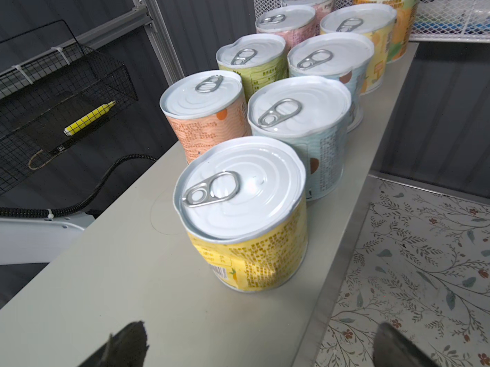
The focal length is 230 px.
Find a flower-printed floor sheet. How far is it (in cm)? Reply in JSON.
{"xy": [485, 281], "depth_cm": 44.7}
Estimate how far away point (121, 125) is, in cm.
71.6
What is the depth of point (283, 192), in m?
0.120
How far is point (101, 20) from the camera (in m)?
0.598
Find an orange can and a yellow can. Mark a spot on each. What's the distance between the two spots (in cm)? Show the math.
Orange can: at (203, 103), depth ≈ 19.6 cm
Yellow can: at (254, 57), depth ≈ 23.8 cm
Difference in the image plane ≈ 7.4 cm
Depth difference = 23.8 − 19.6 = 4.2 cm
Straight-line distance = √(difference in the image plane² + depth difference²) = √(7.4² + 4.2²) = 8.5 cm
